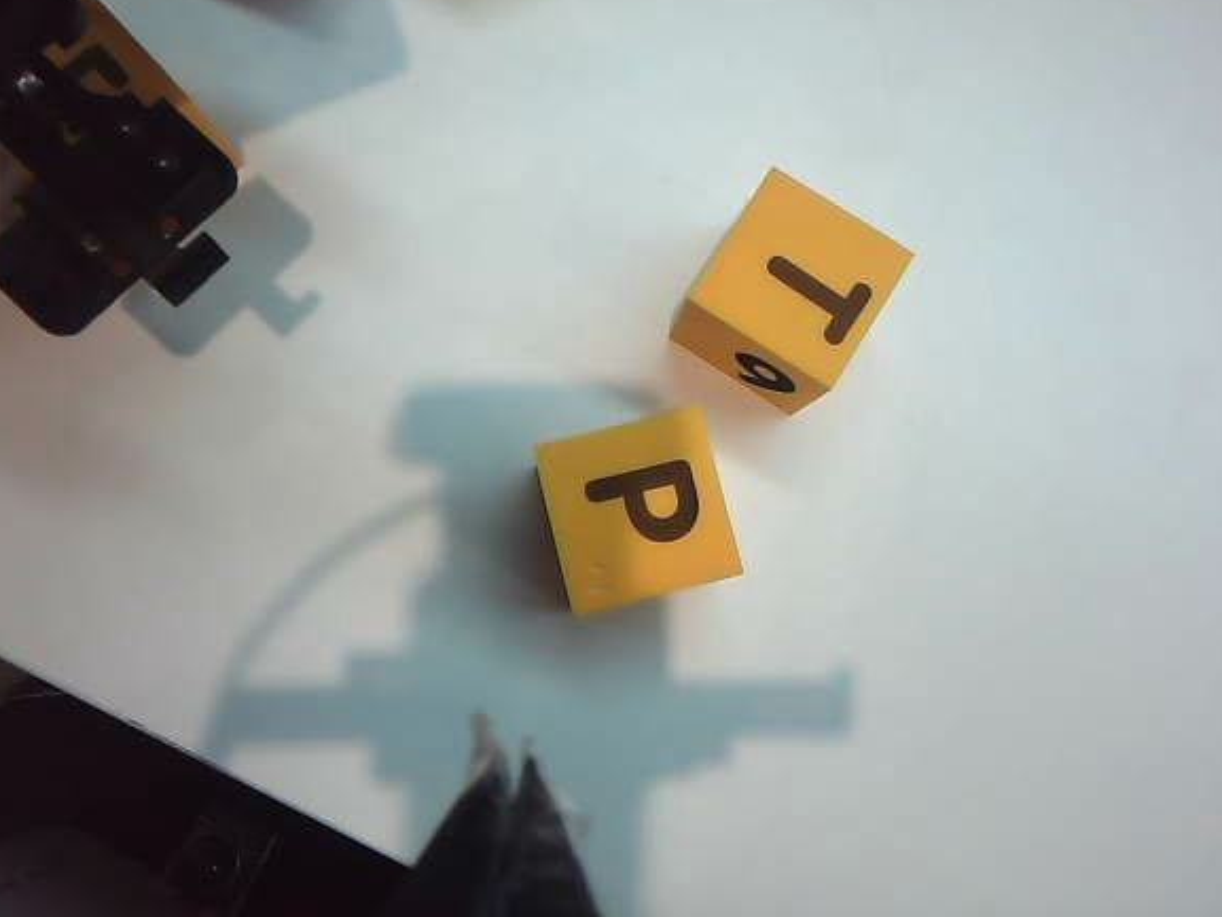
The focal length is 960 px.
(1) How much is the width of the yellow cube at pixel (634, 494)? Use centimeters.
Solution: Around 4.9 cm across.
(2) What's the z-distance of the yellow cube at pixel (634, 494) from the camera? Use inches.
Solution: Roughly 10.8 in from the viewpoint.
